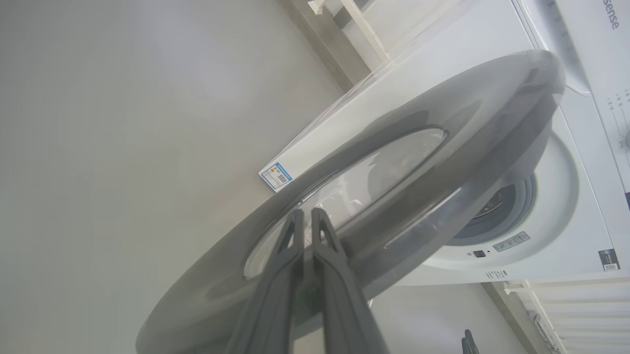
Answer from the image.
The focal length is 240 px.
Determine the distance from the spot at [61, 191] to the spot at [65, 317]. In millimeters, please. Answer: Approx. 257 millimeters.
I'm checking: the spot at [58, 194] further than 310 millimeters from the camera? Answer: Yes.
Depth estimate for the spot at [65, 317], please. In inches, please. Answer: Approx. 16.5 inches.
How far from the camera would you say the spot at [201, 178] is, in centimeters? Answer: Approx. 70.6 centimeters.
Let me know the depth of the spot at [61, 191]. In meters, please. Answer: Approx. 0.488 meters.
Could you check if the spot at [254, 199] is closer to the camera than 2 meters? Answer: Yes.
